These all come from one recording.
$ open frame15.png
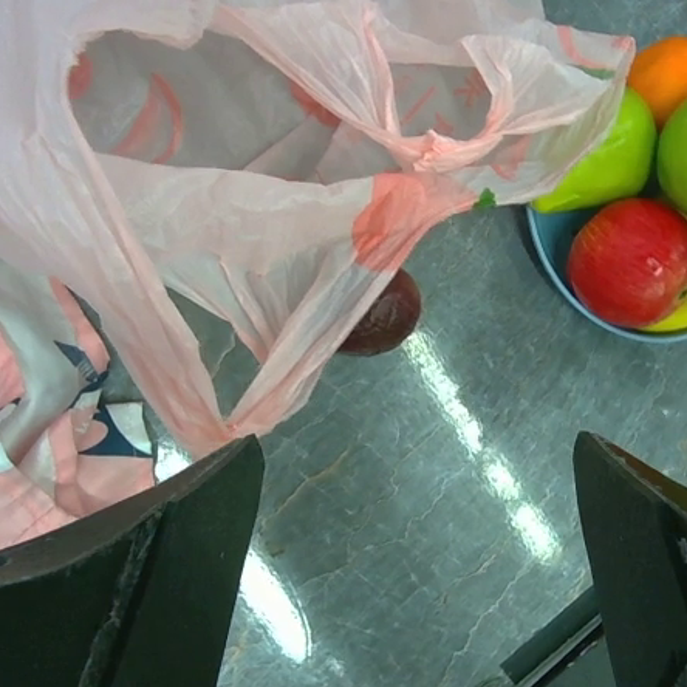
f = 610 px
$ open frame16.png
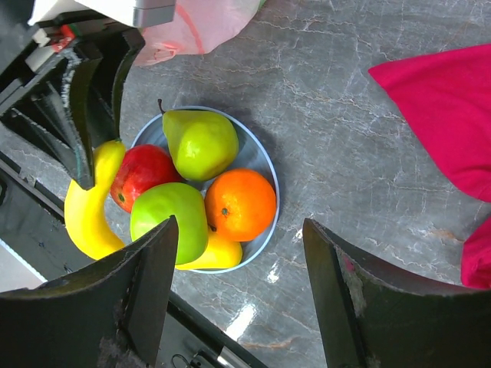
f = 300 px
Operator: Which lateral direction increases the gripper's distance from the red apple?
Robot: right
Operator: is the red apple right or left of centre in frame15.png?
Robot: right
